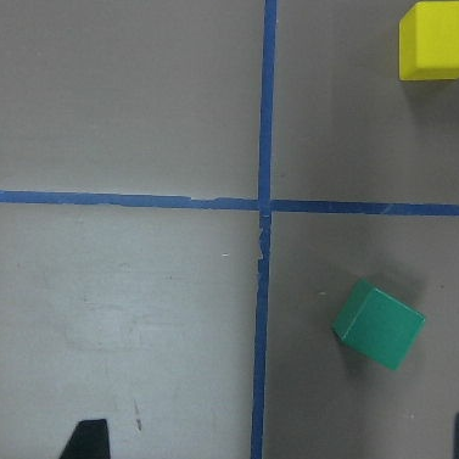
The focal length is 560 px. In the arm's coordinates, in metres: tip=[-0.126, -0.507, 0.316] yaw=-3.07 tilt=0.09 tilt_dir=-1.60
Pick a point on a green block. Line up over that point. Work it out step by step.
Green block: pixel (374, 324)
Spot straight below the gripper: (248, 286)
Error right in the image ~ 0.094 m
Error up in the image ~ -0.025 m
Image right, in the arm's axes = (cos(yaw), sin(yaw)) = (cos(-3.07), sin(-3.07)) = (-0.997, -0.072)
Image up, in the arm's axes = (-sin(yaw), cos(yaw)) = (0.072, -0.997)
Move = error right * image right + error up * image up = 0.094 * (-0.997, -0.072) + (-0.025) * (0.072, -0.997) = (-0.096, 0.018) m
Target = tip + move = (-0.126, -0.507) + (-0.096, 0.018) = (-0.222, -0.489) m
Distance to move = sqrt((-0.096)**2 + 0.018**2) = 0.098 m
Already lined up (within 0.02 m)? 0.098 >= 0.02, so no
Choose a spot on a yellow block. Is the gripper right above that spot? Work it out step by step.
Yellow block: pixel (440, 29)
Spot straight below the gripper: (248, 286)
Error right in the image ~ 0.145 m
Error up in the image ~ 0.195 m
Image right, in the arm's axes = (cos(yaw), sin(yaw)) = (cos(-3.07), sin(-3.07)) = (-0.997, -0.072)
Image up, in the arm's axes = (-sin(yaw), cos(yaw)) = (0.072, -0.997)
Move = error right * image right + error up * image up = 0.145 * (-0.997, -0.072) + 0.195 * (0.072, -0.997) = (-0.131, -0.205) m
Target = tip + move = (-0.126, -0.507) + (-0.131, -0.205) = (-0.257, -0.712) m
Distance to move = sqrt((-0.131)**2 + (-0.205)**2) = 0.243 m
Lined up (within 0.02 m)? 0.243 >= 0.02, so no
